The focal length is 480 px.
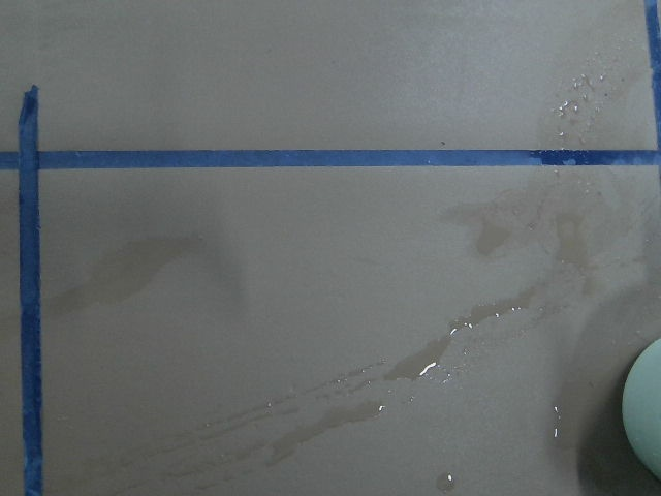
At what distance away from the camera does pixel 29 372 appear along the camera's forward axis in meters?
0.257

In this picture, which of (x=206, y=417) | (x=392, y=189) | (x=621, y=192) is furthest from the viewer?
(x=621, y=192)

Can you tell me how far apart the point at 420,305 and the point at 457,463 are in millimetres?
99

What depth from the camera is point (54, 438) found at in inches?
10.13

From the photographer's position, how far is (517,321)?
302mm

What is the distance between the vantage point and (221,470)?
0.270 metres

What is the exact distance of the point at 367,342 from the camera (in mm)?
287

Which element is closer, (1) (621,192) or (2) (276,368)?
(2) (276,368)

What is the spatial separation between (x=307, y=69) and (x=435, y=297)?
0.158 m

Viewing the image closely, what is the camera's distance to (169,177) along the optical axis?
27.3 centimetres

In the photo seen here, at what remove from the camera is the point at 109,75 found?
0.270m

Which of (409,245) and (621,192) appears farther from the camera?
(621,192)

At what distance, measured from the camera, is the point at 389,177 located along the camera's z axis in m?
0.293

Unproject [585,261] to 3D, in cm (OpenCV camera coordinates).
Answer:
(16.5, 0.7, 31.2)

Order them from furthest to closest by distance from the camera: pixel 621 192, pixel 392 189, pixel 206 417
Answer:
1. pixel 621 192
2. pixel 392 189
3. pixel 206 417

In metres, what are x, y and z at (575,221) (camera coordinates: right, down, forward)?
(0.159, -0.019, 0.312)

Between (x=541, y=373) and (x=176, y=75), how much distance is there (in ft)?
0.938

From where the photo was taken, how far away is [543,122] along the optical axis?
31.1 centimetres

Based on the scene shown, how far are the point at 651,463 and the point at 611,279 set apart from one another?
0.369ft

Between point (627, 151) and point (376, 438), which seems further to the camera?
point (627, 151)

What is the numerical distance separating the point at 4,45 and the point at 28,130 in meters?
0.049

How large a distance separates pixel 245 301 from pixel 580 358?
216 mm

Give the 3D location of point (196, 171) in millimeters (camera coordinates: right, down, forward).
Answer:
(-77, -46, 275)
